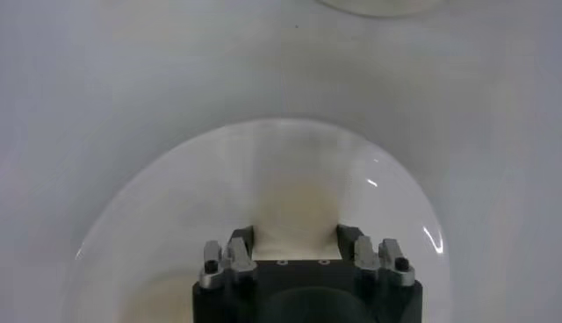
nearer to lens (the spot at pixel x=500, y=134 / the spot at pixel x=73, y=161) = The spot at pixel x=73, y=161
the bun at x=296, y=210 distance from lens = 239mm
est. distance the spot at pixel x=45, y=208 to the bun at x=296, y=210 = 184mm
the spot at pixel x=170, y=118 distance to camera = 221mm
